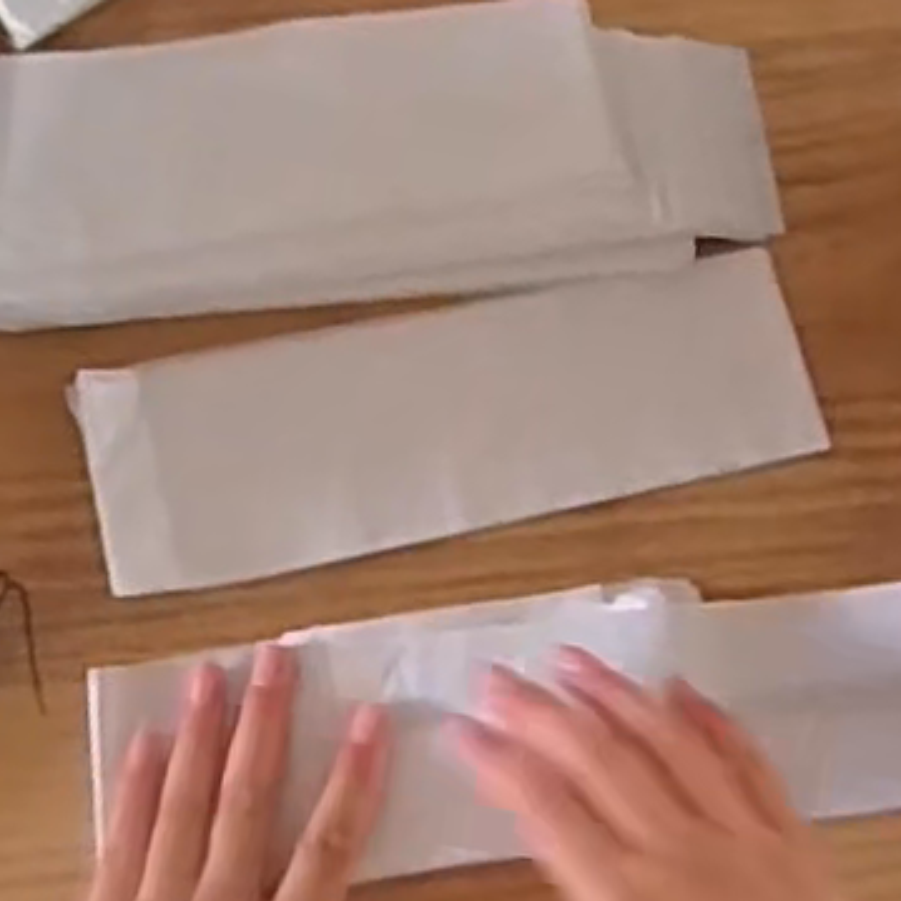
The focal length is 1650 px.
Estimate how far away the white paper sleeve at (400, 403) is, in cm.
57.3
